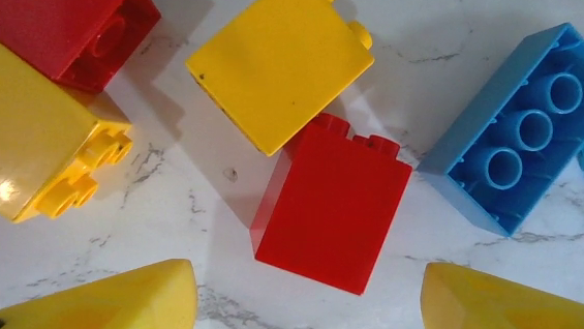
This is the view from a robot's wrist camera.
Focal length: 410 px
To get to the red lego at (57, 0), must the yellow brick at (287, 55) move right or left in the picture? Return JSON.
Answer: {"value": "left"}
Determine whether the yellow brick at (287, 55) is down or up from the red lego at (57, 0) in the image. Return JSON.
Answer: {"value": "down"}
